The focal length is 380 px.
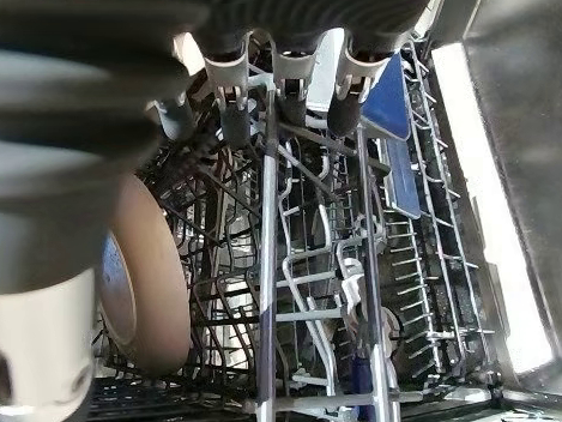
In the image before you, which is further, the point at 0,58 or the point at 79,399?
the point at 79,399

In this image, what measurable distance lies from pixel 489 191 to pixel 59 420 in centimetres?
45.7

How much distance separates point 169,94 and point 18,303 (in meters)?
0.042

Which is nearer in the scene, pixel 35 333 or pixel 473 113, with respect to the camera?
pixel 35 333

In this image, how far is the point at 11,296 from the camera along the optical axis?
5.5 centimetres

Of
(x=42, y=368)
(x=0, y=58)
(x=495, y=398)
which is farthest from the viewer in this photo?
(x=495, y=398)

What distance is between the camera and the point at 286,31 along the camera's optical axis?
0.269 ft

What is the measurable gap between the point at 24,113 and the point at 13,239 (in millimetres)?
18

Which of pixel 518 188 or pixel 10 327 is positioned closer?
pixel 10 327

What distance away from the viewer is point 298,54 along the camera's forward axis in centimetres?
14.8

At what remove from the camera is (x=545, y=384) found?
0.378 meters

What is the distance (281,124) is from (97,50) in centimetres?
14.7

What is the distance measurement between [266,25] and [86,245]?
0.056m

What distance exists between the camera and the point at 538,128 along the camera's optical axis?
41.3 cm

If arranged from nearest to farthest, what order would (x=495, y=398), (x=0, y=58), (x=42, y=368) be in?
(x=0, y=58), (x=42, y=368), (x=495, y=398)

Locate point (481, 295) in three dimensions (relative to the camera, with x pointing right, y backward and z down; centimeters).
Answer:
(20.2, -41.1, 8.7)

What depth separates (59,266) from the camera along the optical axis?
0.187 ft

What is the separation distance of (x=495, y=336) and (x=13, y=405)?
1.425 feet

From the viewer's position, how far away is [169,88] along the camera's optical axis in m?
0.060

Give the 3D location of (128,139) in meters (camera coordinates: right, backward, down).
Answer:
(-0.023, -0.056, -0.011)

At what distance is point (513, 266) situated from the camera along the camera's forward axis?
412mm

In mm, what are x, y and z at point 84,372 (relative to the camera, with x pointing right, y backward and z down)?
(-41, -73, 33)

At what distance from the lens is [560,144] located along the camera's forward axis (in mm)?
396
